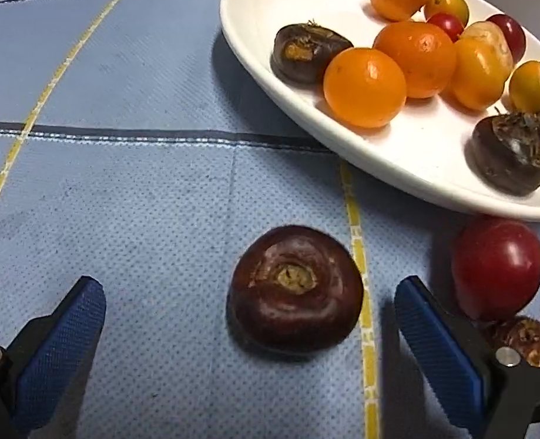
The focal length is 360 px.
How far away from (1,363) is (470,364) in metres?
0.108

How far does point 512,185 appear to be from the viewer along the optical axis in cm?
14.0

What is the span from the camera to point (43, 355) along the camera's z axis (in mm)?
71

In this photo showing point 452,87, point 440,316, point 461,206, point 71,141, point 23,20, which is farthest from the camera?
point 23,20

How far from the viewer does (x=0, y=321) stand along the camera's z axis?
103 millimetres

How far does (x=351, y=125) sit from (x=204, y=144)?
0.217 ft

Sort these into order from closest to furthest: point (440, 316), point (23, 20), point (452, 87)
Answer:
point (440, 316) < point (452, 87) < point (23, 20)

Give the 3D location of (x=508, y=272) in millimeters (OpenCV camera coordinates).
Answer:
(79, 20, 100)

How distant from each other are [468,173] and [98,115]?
0.184 metres

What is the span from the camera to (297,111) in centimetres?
12.3

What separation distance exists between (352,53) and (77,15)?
21.1 centimetres

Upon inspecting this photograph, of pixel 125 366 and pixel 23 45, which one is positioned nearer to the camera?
pixel 125 366

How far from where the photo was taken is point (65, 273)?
0.385 ft

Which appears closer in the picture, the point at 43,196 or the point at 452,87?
the point at 43,196

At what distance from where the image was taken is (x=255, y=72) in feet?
0.431

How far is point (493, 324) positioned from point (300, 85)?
0.134m

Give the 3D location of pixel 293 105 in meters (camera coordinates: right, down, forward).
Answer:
(0.009, -0.040, 0.123)

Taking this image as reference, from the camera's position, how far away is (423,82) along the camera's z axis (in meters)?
0.159

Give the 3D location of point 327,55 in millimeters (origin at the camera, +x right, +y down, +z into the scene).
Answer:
(27, -74, 153)

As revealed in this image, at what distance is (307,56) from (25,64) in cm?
17.6

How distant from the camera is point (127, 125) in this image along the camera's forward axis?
157 millimetres

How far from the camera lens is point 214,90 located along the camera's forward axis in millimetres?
175

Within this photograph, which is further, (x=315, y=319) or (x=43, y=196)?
(x=43, y=196)
